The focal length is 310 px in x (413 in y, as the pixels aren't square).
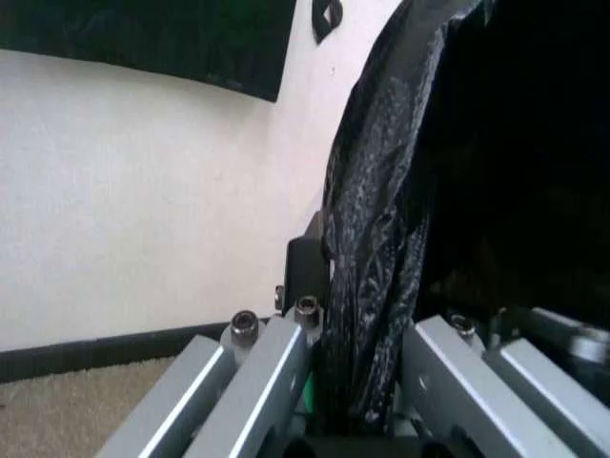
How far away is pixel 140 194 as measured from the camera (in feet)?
1.40

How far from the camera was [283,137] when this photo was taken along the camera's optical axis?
0.47m

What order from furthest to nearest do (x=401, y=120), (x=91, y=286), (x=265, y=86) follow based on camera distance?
(x=91, y=286), (x=265, y=86), (x=401, y=120)

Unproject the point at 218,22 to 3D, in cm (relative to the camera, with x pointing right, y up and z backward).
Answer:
(-9.3, 17.2, -34.0)

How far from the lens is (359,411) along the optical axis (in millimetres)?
82

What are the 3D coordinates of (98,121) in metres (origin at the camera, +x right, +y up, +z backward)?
(-0.243, 0.097, -0.364)

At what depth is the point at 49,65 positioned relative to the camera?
32.2 centimetres

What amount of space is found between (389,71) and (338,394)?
2.82 inches

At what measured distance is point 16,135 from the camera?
1.118 ft

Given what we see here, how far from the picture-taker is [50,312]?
0.46 metres

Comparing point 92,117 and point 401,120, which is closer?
point 401,120

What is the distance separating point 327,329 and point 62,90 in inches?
15.47

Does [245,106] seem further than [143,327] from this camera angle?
No

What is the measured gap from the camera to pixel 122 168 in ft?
1.31

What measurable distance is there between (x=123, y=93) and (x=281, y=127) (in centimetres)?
20.5

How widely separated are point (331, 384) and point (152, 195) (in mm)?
420

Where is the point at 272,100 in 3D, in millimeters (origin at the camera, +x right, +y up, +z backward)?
(-40, 126, -401)

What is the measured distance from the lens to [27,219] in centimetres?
38.7

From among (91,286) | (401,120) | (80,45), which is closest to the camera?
(401,120)

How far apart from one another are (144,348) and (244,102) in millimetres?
387

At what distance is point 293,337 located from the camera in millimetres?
81

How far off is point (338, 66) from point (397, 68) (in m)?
0.38

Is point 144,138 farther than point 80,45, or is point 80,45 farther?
point 144,138
